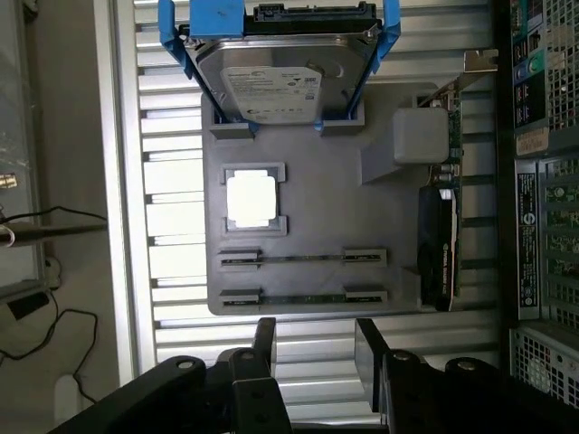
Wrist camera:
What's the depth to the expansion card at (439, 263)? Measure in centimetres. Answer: 25.7cm
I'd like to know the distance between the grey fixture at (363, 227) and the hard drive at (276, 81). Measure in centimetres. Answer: 15.6cm
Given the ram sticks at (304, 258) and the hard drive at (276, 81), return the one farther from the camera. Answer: the ram sticks
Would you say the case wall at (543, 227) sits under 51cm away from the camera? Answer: yes
